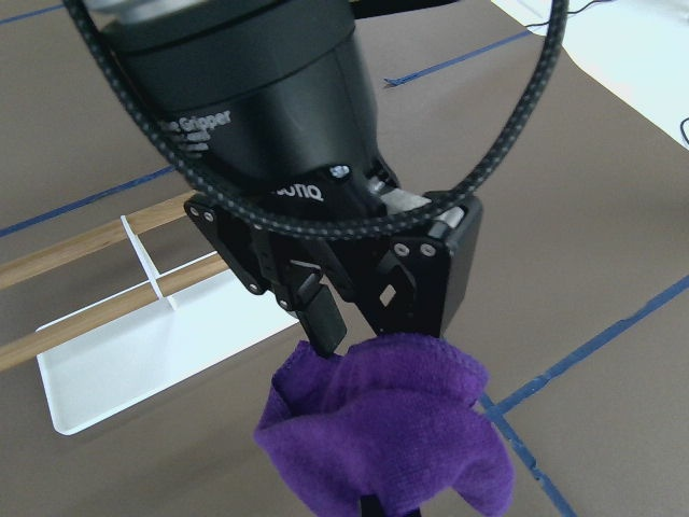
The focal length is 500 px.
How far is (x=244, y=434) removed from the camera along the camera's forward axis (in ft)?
1.355

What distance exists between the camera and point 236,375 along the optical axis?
0.441 m

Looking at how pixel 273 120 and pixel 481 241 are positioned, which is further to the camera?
pixel 481 241

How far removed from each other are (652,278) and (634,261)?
0.078 feet

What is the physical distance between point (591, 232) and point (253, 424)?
1.294ft

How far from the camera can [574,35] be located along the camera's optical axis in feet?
2.548

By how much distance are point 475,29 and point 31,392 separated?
2.357 ft

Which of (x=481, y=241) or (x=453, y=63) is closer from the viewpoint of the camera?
(x=481, y=241)

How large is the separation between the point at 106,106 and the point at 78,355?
0.345 m

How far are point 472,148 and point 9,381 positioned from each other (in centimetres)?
53.5

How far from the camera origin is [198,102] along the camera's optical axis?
12.7cm

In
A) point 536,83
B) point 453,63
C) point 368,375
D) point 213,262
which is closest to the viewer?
point 536,83

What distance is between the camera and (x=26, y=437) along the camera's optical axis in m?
0.412

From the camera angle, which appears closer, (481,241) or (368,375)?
(368,375)

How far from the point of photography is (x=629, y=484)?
0.393m

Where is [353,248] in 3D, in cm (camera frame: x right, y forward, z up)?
(0.3, 16.2, 0.3)

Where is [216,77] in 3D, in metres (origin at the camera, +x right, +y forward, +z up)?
(-0.032, 0.123, 0.044)

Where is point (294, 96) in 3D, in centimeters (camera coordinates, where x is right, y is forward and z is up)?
(-1.3, 12.8, 4.1)

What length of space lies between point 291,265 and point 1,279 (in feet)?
1.004

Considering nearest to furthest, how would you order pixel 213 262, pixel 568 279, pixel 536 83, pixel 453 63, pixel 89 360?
1. pixel 536 83
2. pixel 213 262
3. pixel 89 360
4. pixel 568 279
5. pixel 453 63

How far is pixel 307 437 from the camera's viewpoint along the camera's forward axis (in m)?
0.163

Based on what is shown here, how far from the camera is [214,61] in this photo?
4.75 inches

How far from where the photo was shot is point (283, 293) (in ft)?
0.653
